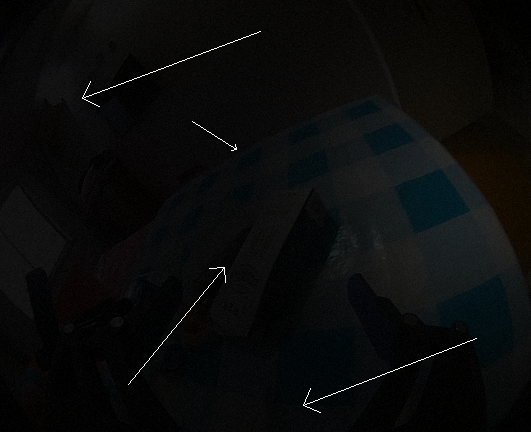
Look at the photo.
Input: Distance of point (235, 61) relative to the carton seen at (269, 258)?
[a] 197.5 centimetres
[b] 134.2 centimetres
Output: b
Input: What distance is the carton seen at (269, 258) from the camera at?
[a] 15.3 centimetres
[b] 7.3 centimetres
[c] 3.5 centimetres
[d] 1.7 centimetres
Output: a
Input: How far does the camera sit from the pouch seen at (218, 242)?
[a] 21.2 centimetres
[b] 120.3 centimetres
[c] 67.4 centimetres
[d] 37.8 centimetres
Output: a
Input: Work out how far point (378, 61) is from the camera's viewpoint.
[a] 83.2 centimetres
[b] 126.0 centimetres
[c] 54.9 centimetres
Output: a
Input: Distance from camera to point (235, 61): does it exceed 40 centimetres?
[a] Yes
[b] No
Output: a
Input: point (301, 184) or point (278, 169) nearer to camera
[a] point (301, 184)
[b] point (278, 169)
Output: a
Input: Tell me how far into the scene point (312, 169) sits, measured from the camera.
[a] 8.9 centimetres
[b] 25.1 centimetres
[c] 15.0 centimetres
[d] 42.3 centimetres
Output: b
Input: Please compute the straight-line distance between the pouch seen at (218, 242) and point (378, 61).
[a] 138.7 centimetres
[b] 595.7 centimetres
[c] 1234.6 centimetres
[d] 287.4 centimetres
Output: a
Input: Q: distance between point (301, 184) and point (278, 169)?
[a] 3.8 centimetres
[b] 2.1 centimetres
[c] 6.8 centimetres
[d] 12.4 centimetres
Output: c
